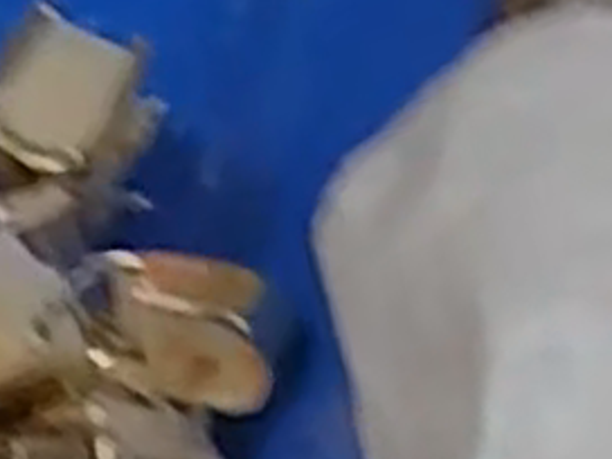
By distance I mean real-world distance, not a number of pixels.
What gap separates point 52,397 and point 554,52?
248mm

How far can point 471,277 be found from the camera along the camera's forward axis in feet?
1.229

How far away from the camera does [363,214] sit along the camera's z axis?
1.386ft

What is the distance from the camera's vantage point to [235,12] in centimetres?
81.4

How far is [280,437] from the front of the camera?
22.10 inches

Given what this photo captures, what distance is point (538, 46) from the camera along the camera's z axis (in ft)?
1.364

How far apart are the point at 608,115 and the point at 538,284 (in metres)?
0.049

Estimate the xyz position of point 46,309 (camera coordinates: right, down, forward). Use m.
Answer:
(-0.086, 0.026, 0.565)

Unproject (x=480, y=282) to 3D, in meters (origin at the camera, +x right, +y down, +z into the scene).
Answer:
(0.038, 0.011, 0.373)

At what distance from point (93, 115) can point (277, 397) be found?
0.462 feet

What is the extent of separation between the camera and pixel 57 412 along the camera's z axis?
0.576 metres

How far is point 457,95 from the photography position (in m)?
0.415

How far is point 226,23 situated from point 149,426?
0.947 feet

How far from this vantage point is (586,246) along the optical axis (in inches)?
14.80

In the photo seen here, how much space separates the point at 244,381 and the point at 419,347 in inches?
8.46

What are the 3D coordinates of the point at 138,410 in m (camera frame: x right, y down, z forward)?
(-0.056, 0.061, 0.573)

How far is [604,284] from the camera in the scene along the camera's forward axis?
37.0 cm

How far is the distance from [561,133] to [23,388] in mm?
257
